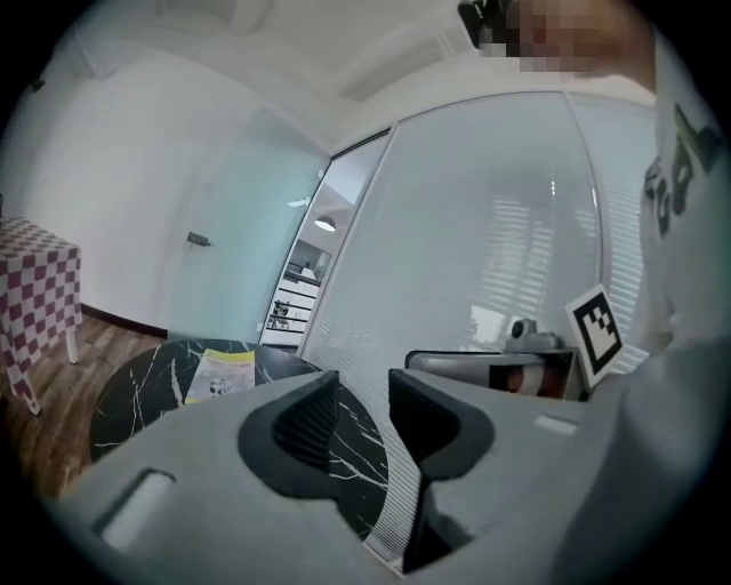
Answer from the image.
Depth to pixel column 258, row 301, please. Around 176.3 cm.
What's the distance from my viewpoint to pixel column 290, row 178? The depth is 165.2 cm.
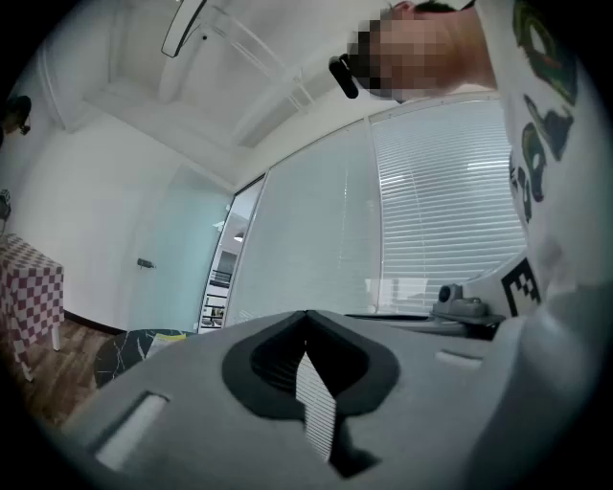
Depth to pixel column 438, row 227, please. Around 43.0 cm.
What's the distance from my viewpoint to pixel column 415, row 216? The depth is 49.6 cm.
